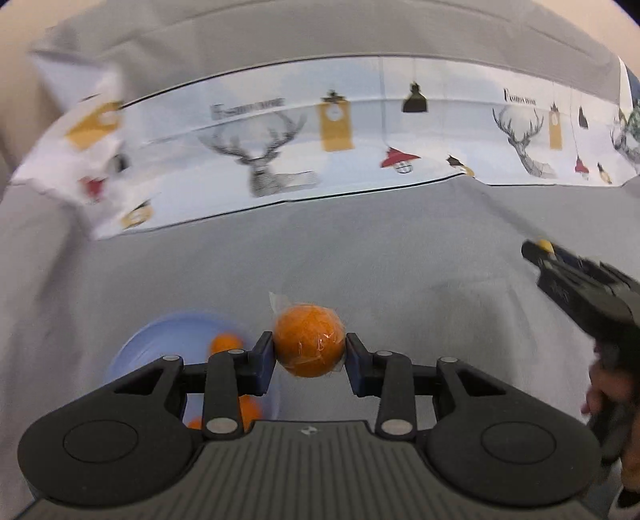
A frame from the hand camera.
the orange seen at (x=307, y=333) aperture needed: 3.1 centimeters.
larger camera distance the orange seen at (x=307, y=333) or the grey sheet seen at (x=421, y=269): The grey sheet.
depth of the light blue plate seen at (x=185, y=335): 30.9 centimeters.
